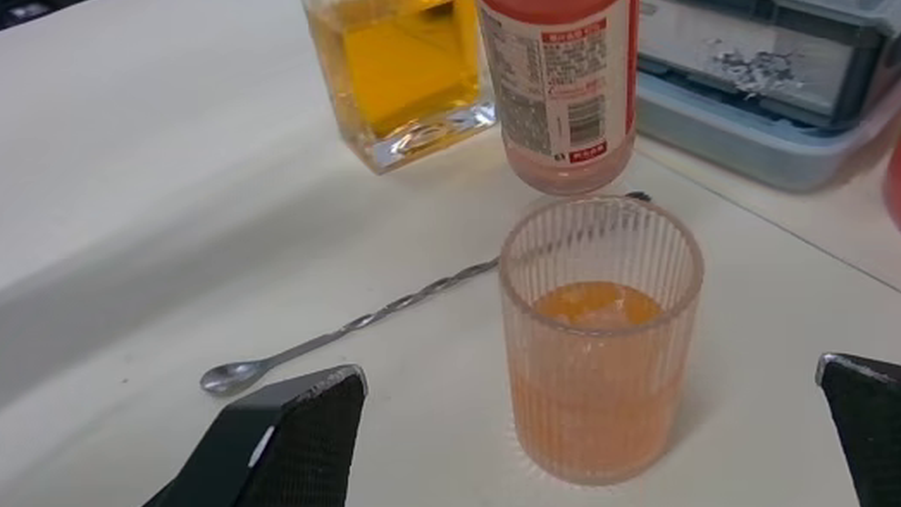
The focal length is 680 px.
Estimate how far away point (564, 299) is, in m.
0.263
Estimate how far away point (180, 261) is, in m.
0.361
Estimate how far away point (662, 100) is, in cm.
39.5
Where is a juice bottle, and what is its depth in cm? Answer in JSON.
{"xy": [553, 50], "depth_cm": 27.3}
